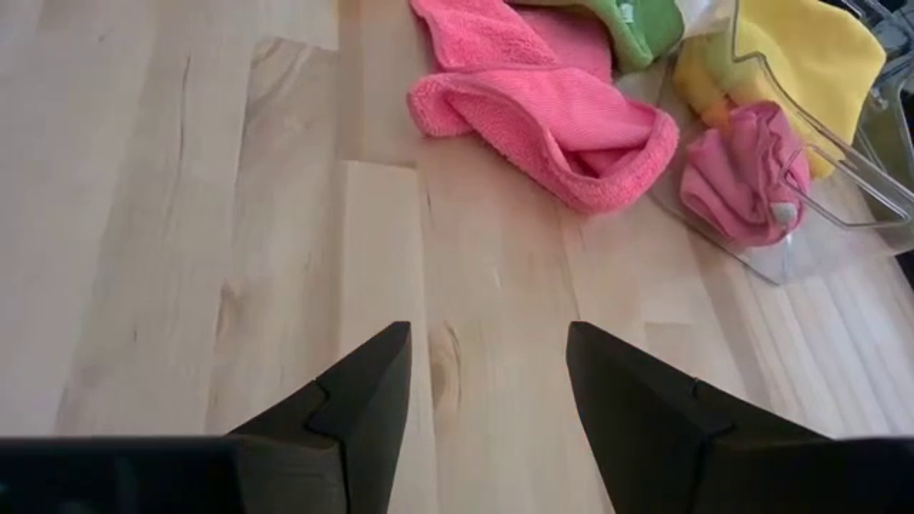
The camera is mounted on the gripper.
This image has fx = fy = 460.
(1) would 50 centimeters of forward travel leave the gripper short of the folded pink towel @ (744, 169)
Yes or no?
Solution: No.
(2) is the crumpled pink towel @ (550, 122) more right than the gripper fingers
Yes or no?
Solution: Yes.
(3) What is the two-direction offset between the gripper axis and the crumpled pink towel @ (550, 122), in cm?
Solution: right: 4.6 / up: 3.6
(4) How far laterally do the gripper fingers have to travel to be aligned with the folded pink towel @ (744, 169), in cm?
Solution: right: 19.2
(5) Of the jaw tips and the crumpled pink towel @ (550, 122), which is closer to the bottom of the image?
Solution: The jaw tips.
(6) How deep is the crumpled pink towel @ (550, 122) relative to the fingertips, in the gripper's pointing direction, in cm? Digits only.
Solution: 18.7
